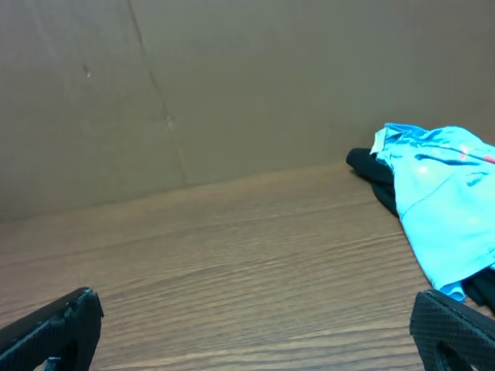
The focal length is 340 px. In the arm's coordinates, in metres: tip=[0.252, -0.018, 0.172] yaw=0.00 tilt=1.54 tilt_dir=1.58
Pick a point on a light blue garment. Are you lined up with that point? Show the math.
Light blue garment: at (489, 214)
Going straight down, the gripper lands: below the picture
Gap right in the picture: about 0.211 m
Gap up in the picture: about 0.218 m
Picture right, in the arm's axes = (cos(yaw), sin(yaw)) = (cos(0.00), sin(0.00)) = (1.000, 0.000)
Picture up, in the arm's axes = (-sin(yaw), cos(yaw)) = (0.000, 1.000)
Move = gap right * picture right + gap up * picture up = 0.211 * (1.000, 0.000) + 0.218 * (0.000, 1.000) = (0.211, 0.218) m
Goal = tip + move = (0.252, -0.018) + (0.211, 0.218) = (0.463, 0.200) m
Length of the move = sqrt(0.211^2 + 0.218^2) = 0.303 m
Lined up (within 0.02 m)? 0.303 >= 0.02, so no
